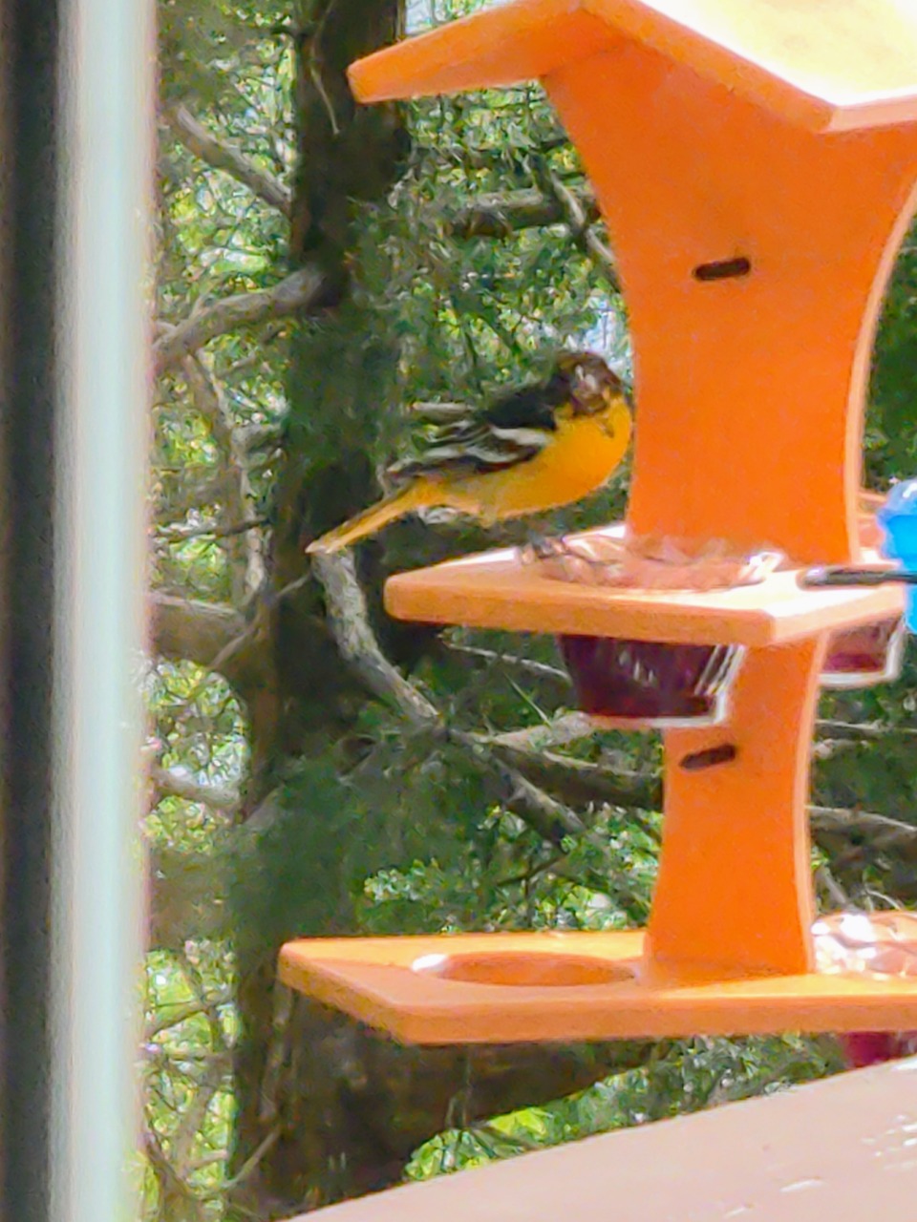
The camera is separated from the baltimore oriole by 109.4 cm.
